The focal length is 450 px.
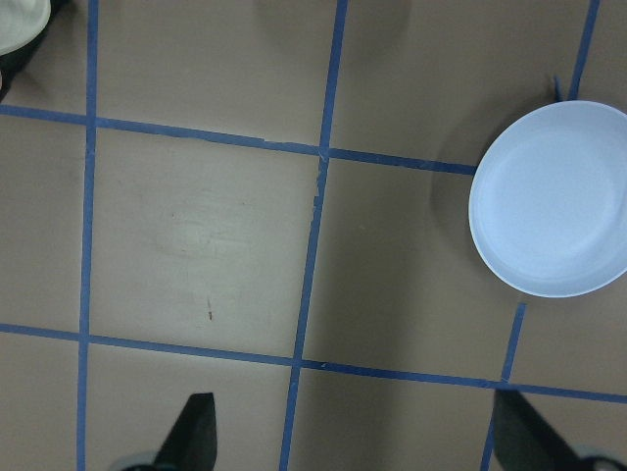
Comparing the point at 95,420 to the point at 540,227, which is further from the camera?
the point at 95,420

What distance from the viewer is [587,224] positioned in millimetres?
489

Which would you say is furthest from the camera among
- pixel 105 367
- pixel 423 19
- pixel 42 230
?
pixel 105 367

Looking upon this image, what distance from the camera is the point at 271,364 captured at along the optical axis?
1.713 feet

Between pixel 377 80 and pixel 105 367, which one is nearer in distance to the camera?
pixel 377 80

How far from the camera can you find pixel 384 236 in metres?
0.49

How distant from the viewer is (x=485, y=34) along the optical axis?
0.45 metres

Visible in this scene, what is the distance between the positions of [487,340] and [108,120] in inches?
18.68

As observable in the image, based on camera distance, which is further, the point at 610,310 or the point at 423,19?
the point at 610,310

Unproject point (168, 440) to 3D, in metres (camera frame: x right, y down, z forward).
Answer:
(-0.038, 0.052, 0.117)

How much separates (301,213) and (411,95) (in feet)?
0.54

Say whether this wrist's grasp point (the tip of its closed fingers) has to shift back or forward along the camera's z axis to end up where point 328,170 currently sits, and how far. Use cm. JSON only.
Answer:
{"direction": "forward", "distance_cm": 31.6}

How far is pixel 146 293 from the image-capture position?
0.50 meters

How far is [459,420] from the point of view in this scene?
1.770 feet

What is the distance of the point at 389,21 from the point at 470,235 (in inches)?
9.26

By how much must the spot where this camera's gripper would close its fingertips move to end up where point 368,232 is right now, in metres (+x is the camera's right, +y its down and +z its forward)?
(0.045, -0.063, 0.331)

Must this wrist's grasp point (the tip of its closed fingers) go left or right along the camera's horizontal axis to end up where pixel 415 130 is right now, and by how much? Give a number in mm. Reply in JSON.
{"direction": "right", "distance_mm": 90}

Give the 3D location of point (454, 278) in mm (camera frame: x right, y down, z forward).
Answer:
(153, 45, 503)

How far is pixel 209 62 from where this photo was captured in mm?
453

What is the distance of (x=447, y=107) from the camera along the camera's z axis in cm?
46.4

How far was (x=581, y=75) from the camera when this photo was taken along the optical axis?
0.46 meters

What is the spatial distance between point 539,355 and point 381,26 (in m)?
0.40

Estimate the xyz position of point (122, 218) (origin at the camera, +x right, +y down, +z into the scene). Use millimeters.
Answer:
(-206, -20, 485)

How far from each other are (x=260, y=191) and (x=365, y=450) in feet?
1.10

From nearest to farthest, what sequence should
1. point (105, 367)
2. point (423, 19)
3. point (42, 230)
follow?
point (423, 19), point (42, 230), point (105, 367)

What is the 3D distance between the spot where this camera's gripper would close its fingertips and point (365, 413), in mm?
408

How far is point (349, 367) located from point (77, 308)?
0.31 meters
